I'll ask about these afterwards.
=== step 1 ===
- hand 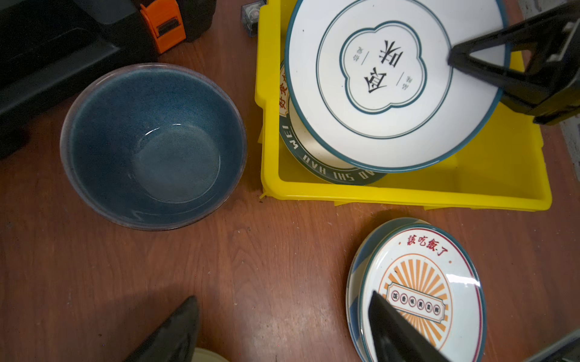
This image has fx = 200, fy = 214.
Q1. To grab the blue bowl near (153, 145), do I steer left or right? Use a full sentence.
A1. With respect to the fingers, the blue bowl near (153, 145) is located on the left.

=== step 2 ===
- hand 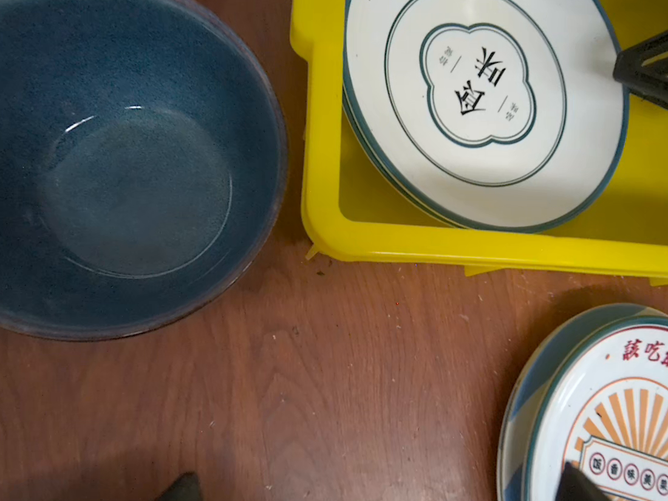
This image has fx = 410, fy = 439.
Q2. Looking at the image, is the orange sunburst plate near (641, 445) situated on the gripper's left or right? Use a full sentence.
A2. The orange sunburst plate near (641, 445) is positioned to the gripper's right.

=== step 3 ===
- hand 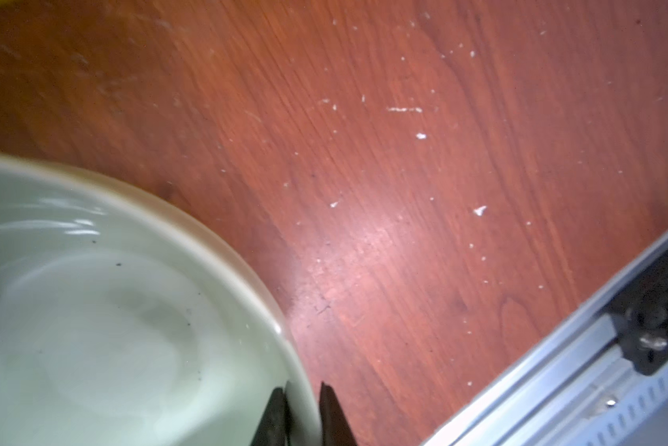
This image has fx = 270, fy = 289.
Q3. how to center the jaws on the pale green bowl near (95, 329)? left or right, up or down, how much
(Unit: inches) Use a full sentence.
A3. The sideways and vertical offset from the gripper's axis to the pale green bowl near (95, 329) is 3.5 inches to the left and 0.3 inches up.

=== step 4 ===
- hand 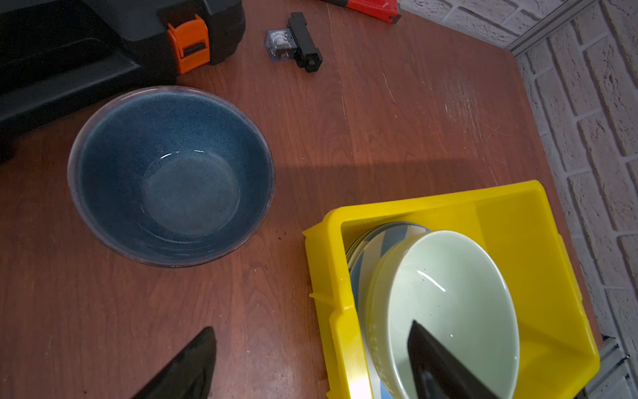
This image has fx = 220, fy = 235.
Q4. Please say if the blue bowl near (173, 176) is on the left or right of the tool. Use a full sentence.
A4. With the gripper as reference, the blue bowl near (173, 176) sits to the left.

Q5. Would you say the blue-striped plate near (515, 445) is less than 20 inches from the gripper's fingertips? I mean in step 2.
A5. Yes.

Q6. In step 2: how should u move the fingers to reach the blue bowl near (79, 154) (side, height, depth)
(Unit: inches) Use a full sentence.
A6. The hand-frame displacement from the fingertips to the blue bowl near (79, 154) is 5.9 inches to the left, 1.5 inches up and 5.8 inches forward.

